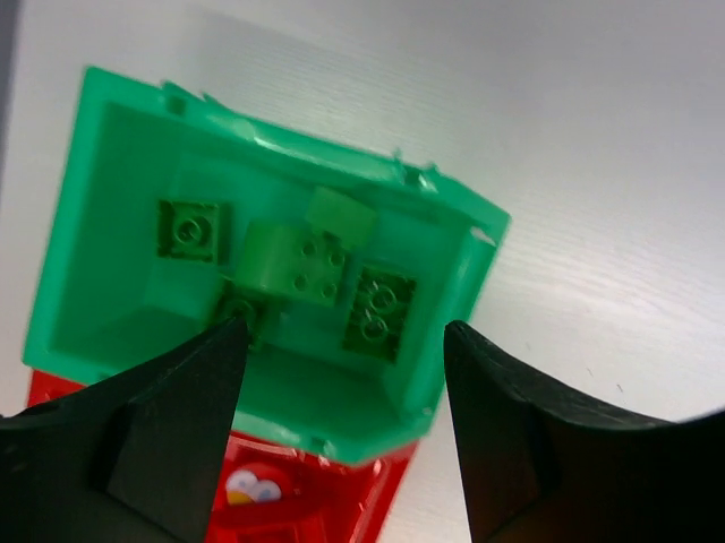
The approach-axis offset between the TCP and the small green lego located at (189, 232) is 8.1 cm.
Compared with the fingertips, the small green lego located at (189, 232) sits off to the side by 8.2 cm to the left.
